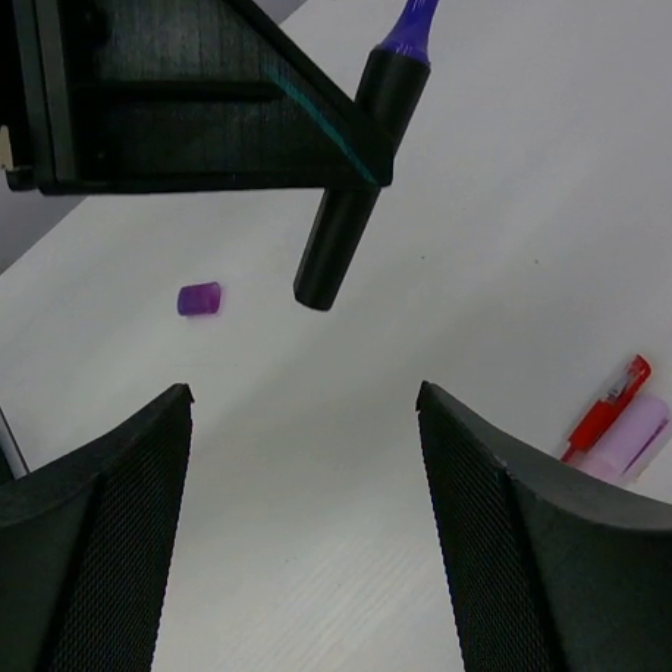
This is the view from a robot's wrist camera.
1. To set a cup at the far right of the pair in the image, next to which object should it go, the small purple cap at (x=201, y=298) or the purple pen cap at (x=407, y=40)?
the purple pen cap
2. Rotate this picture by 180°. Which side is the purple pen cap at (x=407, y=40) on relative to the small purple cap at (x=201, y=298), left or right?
left
